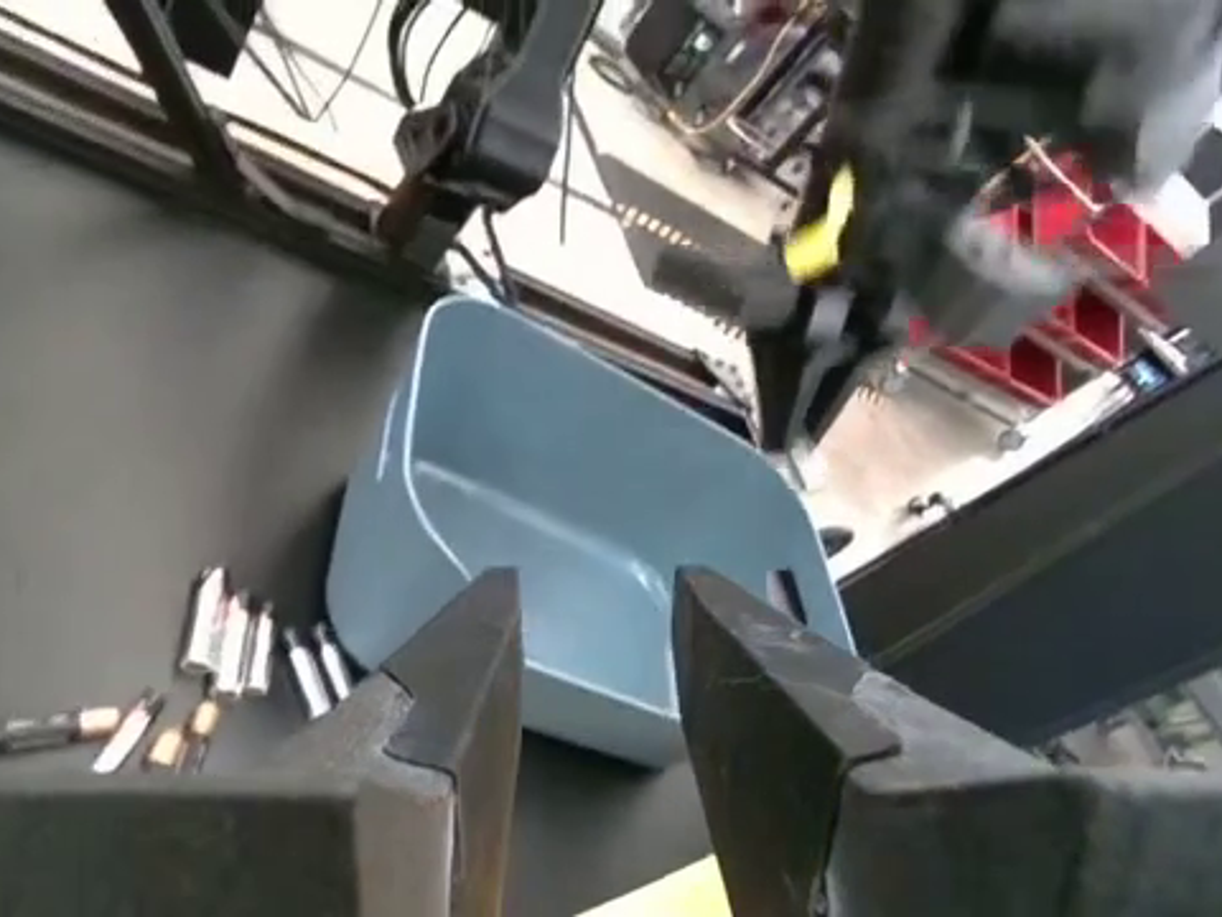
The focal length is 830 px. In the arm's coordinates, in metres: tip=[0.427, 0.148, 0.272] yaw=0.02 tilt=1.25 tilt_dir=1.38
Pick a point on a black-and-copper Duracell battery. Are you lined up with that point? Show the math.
Black-and-copper Duracell battery: pixel (24, 734)
Where the gripper would land if lowered straight down: below the picture
Offset right in the picture ≈ -0.060 m
Offset up in the picture ≈ 0.086 m
Picture right, in the arm's axes = (cos(yaw), sin(yaw)) = (cos(0.02), sin(0.02)) = (1.000, 0.020)
Picture up, in the arm's axes = (-sin(yaw), cos(yaw)) = (-0.020, 1.000)
Move = offset right × picture right + offset up × picture up = -0.060 × (1.000, 0.020) + 0.086 × (-0.020, 1.000) = (-0.062, 0.085) m
Goal = tip + move = (0.427, 0.148) + (-0.062, 0.085) = (0.365, 0.233) m
Distance to move = √((-0.062)² + 0.085²) = 0.105 m
Lined up (within 0.02 m)? 0.105 ≥ 0.02, so no
